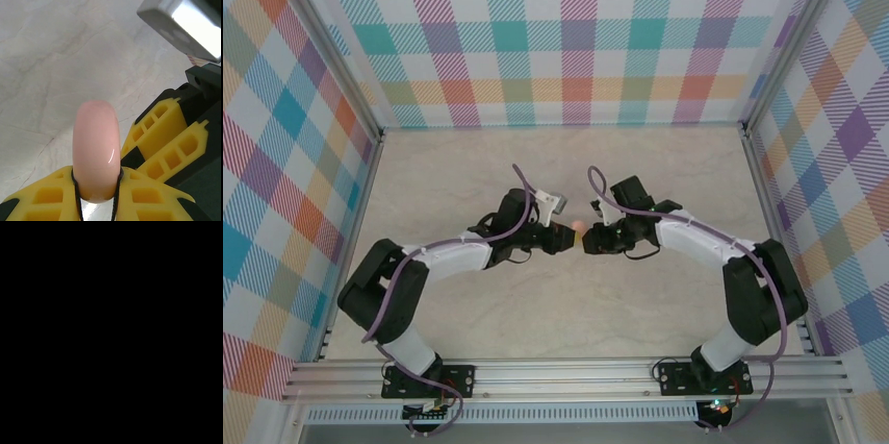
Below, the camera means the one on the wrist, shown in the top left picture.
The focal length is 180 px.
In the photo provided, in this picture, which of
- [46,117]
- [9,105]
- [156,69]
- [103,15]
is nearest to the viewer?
[9,105]

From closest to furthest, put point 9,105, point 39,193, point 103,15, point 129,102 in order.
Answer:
point 39,193 → point 9,105 → point 129,102 → point 103,15

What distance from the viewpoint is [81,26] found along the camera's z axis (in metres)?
0.284

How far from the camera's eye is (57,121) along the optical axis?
202mm

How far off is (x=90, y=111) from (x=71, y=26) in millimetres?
238

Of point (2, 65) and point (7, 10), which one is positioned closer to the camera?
point (2, 65)

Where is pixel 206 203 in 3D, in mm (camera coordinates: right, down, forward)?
(47, 45, 91)

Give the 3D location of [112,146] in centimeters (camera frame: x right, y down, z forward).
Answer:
(0.1, 1.4, 6.9)

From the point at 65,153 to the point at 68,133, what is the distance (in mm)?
24

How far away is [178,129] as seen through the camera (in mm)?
126

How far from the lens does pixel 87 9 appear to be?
1.017ft

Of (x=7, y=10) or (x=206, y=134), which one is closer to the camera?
(x=206, y=134)

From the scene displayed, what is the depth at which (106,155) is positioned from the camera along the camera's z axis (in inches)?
2.65

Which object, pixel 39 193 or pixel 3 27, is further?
pixel 3 27

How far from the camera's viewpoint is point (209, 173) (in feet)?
0.272

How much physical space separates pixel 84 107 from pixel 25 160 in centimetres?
12.1

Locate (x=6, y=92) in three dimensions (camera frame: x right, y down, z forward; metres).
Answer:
(-0.106, -0.018, 0.176)

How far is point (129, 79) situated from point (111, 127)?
25.5 cm

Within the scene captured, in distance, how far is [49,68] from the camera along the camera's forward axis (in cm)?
22.0

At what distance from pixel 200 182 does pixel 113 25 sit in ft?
1.070

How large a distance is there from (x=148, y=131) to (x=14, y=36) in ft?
0.617

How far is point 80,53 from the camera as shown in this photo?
263 mm

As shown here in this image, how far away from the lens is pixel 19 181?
6.18 inches
